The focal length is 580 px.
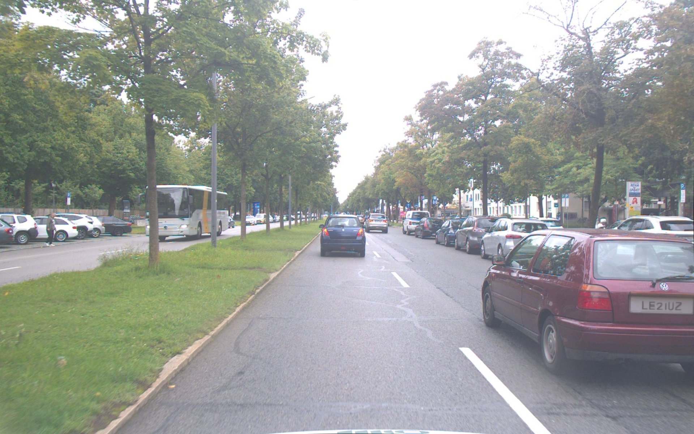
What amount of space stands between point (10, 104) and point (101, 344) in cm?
2963

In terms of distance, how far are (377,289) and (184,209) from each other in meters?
28.4

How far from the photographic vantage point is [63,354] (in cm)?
549

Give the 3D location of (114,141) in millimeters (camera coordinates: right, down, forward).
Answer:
(-23504, -6759, 57577)

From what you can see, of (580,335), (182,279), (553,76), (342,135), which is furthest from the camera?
(342,135)

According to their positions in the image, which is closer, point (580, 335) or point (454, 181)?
point (580, 335)

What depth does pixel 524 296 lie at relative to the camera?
6.67m

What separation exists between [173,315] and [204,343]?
1.22 m

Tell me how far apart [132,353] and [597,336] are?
167 inches

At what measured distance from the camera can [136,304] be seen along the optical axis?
8662mm

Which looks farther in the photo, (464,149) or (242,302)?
(464,149)

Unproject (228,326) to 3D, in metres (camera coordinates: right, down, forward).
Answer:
(-1.66, 1.44, 7.84)

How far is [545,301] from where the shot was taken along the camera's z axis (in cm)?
607

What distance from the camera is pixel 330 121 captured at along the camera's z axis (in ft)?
132

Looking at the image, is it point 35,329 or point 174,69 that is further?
point 174,69

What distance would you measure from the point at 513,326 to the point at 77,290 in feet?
24.2

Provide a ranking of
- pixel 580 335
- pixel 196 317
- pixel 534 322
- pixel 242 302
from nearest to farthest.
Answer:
pixel 580 335, pixel 534 322, pixel 196 317, pixel 242 302

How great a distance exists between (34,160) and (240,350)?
30.7 meters

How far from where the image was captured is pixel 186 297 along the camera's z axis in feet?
30.3

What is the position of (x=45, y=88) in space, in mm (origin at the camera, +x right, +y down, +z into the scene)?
(-5397, -2097, 10239)

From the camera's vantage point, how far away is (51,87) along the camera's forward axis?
12.7m

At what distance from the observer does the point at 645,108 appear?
687 inches

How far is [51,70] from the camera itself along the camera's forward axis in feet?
33.8
